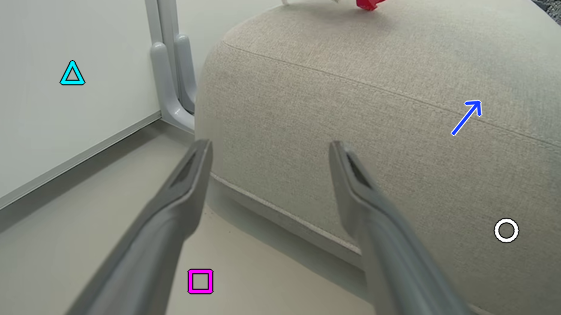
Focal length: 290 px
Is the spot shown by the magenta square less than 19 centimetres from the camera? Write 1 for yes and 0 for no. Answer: 0
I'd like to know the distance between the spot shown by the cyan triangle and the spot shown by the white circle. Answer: ~65.9 centimetres
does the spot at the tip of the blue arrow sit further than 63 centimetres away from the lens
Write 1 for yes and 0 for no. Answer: 0
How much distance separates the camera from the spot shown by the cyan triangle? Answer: ~47.9 centimetres
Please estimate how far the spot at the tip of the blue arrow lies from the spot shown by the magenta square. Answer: ~45.1 centimetres
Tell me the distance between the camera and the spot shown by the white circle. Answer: ~28.8 centimetres
